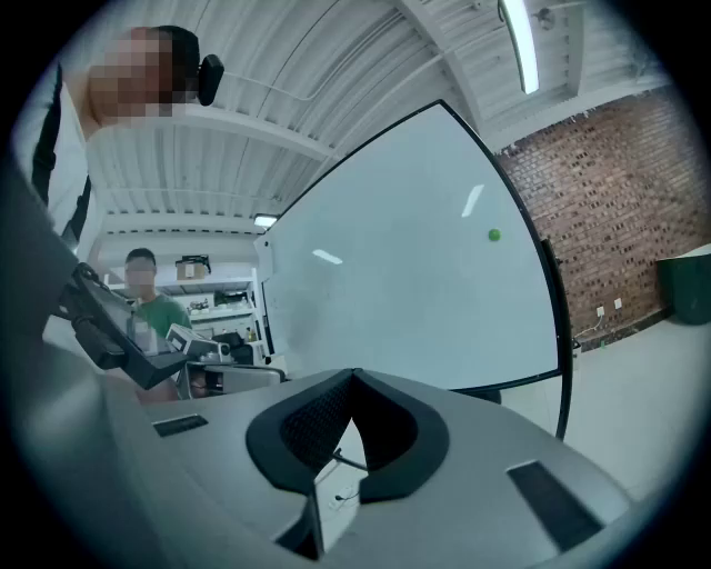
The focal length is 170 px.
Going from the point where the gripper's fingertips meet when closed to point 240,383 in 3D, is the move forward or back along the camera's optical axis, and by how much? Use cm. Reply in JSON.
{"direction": "forward", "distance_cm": 4.6}

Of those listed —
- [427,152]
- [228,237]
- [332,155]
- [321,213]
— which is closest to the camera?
[427,152]

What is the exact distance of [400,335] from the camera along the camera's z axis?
19.40 inches

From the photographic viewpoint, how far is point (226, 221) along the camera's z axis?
2252 millimetres

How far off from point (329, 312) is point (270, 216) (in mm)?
1918

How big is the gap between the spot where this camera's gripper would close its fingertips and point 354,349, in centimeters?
51.6

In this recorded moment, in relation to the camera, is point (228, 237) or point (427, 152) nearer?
point (427, 152)

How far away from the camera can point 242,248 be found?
2668 mm

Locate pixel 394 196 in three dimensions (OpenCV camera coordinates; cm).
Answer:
(12.6, -28.5, 51.0)

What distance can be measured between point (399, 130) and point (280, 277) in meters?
0.877

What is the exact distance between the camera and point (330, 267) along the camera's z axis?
657 millimetres

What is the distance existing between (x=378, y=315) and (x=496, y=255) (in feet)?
1.256

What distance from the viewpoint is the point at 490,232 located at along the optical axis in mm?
360

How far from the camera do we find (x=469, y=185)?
383mm

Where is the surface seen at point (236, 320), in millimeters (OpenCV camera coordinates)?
(-1806, 571, 2170)

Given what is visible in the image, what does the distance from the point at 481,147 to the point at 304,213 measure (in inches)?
29.73

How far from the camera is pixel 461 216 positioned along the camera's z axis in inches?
15.77

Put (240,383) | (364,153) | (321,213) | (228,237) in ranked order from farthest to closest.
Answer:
(228,237)
(321,213)
(364,153)
(240,383)

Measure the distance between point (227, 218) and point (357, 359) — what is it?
9.892 feet

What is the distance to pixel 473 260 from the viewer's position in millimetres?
386

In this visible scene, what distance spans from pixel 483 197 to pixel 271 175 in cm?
237.1

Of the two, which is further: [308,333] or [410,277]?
[308,333]

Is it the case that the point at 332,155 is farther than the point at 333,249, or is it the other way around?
the point at 332,155

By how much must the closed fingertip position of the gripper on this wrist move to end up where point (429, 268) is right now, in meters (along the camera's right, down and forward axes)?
(0.213, -0.093, 0.345)

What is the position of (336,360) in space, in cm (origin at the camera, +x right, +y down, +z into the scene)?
(-8.2, 31.4, 63.6)

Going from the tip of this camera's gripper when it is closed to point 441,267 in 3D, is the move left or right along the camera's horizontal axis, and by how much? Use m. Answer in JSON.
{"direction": "right", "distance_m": 0.242}

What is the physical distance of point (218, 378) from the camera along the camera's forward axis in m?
0.147
